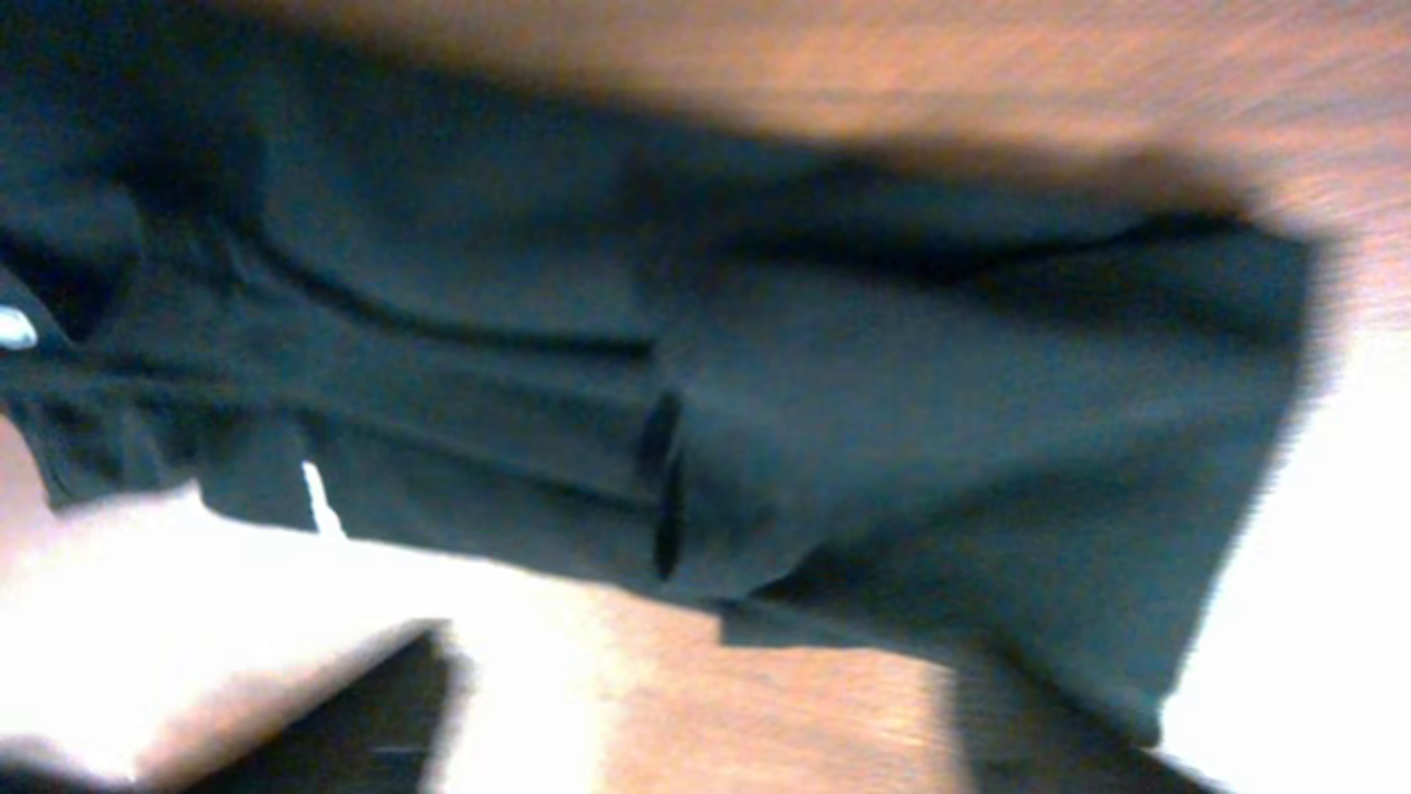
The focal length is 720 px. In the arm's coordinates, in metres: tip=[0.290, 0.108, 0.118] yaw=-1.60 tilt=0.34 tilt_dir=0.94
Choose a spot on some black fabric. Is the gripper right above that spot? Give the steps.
Black fabric: at (757, 378)
Going straight down, the gripper lands at: (806, 442)
Gap right in the image ≈ -0.013 m
Gap up in the image ≈ 0.017 m
Image right, in the arm's axes = (cos(yaw), sin(yaw)) = (cos(-1.60), sin(-1.60)) = (-0.029, -1.000)
Image up, in the arm's axes = (-sin(yaw), cos(yaw)) = (1.000, -0.029)
Move = gap right × image right + gap up × image up = -0.013 × (-0.029, -1.000) + 0.017 × (1.000, -0.029) = (0.017, 0.013) m
New position = tip + move = (0.290, 0.108) + (0.017, 0.013) = (0.307, 0.121) m
Length of the move = √(0.017² + 0.013²) = 0.021 m
Lined up (within 0.02 m)? 0.021 ≥ 0.02, so no
